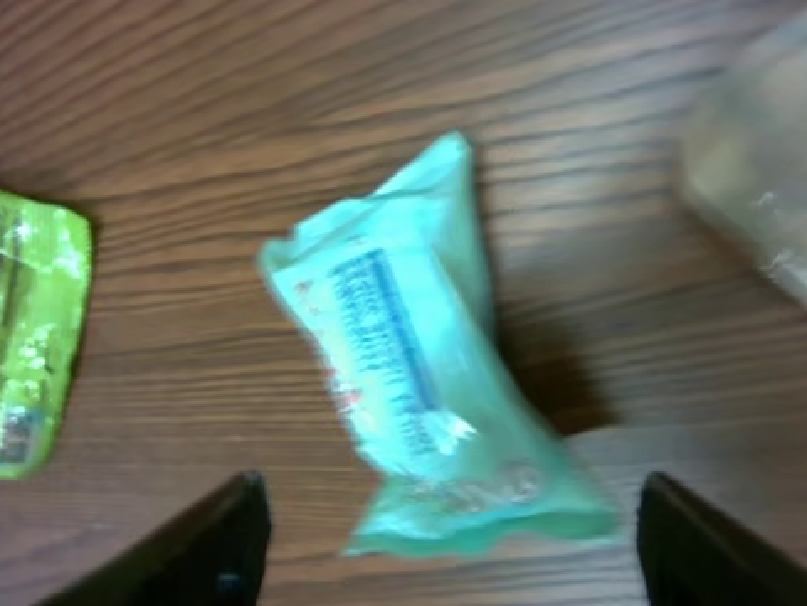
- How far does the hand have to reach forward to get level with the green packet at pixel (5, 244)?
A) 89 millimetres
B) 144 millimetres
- B
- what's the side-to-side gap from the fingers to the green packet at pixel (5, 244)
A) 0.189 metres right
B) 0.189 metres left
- B
